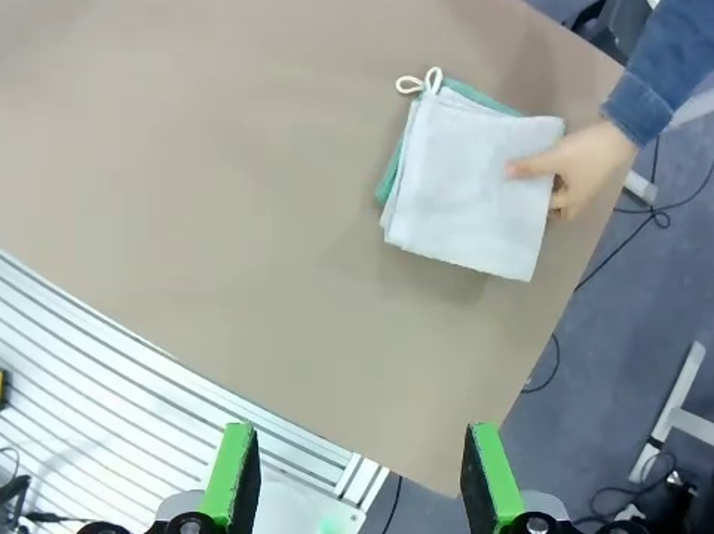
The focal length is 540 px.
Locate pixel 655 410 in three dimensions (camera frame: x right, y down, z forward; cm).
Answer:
(98.4, 46.0, 153.4)

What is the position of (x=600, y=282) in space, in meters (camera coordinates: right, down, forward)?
(0.744, 0.041, 1.529)

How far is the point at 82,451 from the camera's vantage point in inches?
28.76

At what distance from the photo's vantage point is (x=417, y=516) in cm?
152.0

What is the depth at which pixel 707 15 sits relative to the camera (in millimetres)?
398

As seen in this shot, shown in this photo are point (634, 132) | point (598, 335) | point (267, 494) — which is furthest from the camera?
point (598, 335)

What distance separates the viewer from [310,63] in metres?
0.608

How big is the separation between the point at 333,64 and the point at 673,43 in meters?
0.380

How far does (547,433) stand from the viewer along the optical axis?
4.990ft

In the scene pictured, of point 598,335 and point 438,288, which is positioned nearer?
point 438,288

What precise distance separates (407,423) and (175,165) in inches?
16.05

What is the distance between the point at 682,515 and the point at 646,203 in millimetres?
1060

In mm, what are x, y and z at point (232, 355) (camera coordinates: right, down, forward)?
(-144, 101, 602)

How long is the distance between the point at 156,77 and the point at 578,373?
1417mm

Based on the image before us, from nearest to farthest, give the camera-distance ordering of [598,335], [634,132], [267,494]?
[634,132] < [267,494] < [598,335]

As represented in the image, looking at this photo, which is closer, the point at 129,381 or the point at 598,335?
the point at 129,381

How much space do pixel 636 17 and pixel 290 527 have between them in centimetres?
130.5

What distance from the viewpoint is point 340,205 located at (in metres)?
0.608

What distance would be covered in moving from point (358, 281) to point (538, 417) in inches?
45.24

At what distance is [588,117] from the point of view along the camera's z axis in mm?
623

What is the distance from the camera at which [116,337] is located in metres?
0.733

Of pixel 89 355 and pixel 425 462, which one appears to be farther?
pixel 89 355

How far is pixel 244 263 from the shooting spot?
23.75 inches
